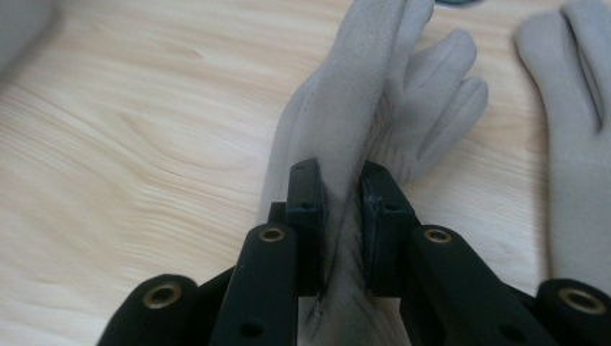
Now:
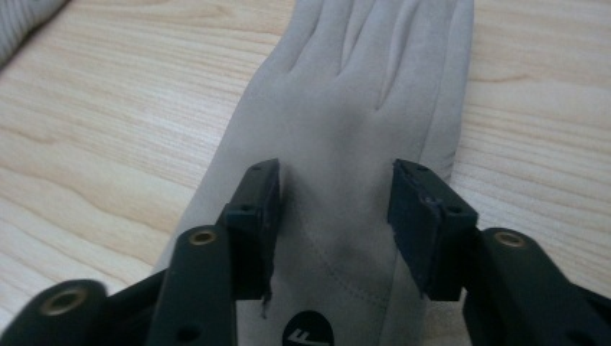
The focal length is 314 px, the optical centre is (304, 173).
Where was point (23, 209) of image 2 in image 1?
out of view
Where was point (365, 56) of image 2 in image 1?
out of view
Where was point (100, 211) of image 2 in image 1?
out of view
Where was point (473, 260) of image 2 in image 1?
on the gripper
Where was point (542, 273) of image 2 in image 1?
on the gripper
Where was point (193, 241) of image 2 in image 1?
on the gripper
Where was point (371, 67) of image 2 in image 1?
out of view
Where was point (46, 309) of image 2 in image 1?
on the gripper
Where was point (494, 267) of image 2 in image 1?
on the gripper
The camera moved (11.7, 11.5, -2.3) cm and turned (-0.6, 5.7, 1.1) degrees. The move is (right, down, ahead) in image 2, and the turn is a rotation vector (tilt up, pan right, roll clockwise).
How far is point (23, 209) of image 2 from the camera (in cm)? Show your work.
Same point in image 1: out of view, so can't triangulate
Depth ≈ 12.4 cm
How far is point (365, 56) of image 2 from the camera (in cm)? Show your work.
Same point in image 1: out of view, so can't triangulate
Depth ≈ 11.8 cm
